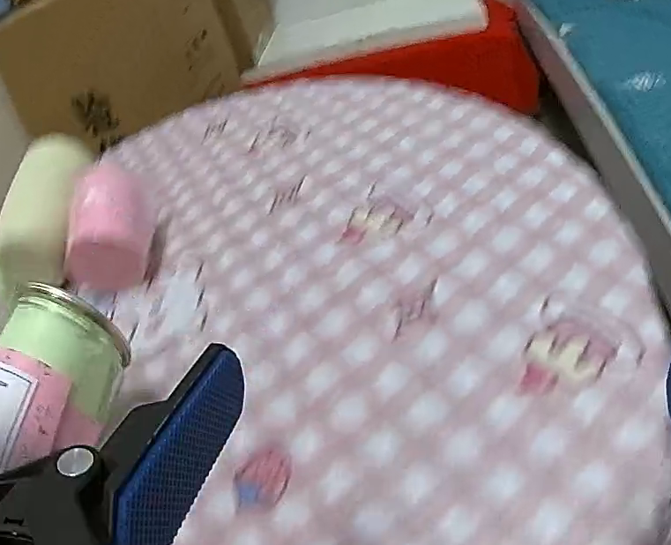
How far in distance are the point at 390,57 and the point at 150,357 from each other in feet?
3.947

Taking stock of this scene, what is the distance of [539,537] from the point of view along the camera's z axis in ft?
0.571

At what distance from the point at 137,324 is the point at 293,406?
0.437ft

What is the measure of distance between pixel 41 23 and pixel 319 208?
0.957 meters

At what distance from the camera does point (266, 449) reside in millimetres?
242

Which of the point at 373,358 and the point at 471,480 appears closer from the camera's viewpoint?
the point at 471,480

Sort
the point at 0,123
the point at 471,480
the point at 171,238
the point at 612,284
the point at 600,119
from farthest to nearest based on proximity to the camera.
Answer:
the point at 0,123 > the point at 600,119 > the point at 171,238 > the point at 612,284 > the point at 471,480

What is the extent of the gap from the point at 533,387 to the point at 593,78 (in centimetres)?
86.5

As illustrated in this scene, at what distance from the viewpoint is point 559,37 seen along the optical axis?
1.031m

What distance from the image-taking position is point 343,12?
5.119ft

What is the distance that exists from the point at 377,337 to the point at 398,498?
85 mm

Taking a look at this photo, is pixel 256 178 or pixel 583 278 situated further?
pixel 256 178

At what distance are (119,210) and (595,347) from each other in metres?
0.290

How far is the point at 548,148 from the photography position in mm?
323

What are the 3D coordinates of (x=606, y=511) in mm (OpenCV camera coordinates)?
(94, 92, 171)

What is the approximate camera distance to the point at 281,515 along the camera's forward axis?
216 mm

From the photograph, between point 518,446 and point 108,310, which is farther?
point 108,310

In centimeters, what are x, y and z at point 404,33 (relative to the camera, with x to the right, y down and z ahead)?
(16.6, -62.5, 133.1)

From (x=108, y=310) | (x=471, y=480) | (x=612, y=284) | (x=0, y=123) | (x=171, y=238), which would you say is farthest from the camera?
(x=0, y=123)

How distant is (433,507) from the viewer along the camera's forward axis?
0.650ft

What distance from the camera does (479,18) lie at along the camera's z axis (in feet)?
4.174

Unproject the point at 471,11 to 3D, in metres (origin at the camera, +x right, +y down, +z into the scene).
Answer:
(0.342, -0.692, 1.294)

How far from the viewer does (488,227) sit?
0.293 m
